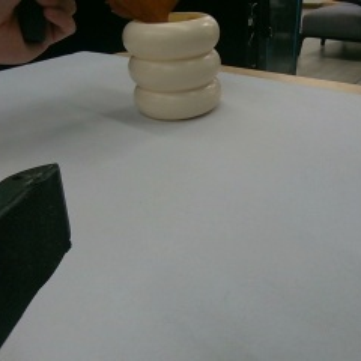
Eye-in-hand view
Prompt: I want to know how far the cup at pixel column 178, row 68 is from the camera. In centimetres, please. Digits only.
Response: 33.2

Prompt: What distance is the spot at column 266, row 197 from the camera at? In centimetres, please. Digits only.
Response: 23.2

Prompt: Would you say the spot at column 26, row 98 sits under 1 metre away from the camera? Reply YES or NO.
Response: YES

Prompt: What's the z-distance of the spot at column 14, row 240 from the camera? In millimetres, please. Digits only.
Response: 70

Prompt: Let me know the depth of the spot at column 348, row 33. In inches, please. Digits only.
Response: 111.5

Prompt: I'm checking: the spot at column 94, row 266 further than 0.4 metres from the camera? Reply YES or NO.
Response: NO

